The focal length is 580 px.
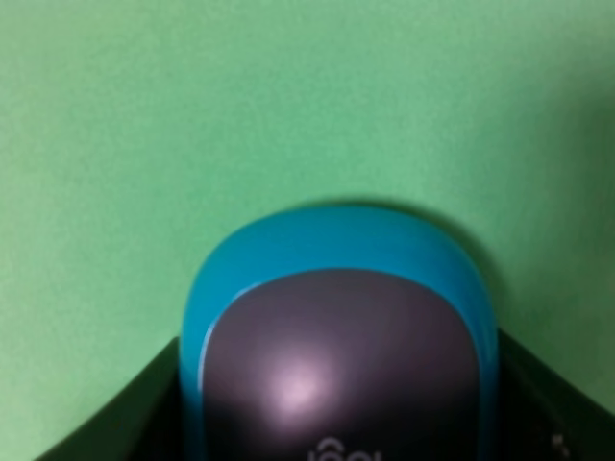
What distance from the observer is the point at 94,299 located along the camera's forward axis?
12.8 centimetres

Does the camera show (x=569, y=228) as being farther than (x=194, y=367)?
Yes

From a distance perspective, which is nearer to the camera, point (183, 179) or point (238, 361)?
point (238, 361)

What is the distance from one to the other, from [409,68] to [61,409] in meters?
0.107

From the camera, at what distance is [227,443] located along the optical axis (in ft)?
0.292

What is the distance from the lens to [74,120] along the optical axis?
12.0 centimetres

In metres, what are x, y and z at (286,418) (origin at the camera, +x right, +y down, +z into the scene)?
(-0.003, 0.028, 0.087)

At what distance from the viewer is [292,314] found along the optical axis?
91 mm

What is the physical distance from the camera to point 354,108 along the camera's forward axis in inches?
4.67

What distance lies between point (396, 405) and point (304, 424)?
1.4 cm

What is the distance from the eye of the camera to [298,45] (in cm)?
11.6

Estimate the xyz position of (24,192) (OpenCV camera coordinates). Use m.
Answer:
(-0.059, -0.007, 0.123)

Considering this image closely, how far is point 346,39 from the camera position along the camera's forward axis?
116mm

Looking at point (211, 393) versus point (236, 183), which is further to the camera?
point (236, 183)

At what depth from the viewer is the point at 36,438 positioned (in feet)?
0.452

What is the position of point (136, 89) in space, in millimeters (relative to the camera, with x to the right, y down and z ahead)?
(-34, -28, 118)

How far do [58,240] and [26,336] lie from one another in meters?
0.024

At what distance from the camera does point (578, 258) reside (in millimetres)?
126

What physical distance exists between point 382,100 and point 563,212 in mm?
45

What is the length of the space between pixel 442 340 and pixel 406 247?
16mm

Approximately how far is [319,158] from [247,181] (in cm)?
1.6
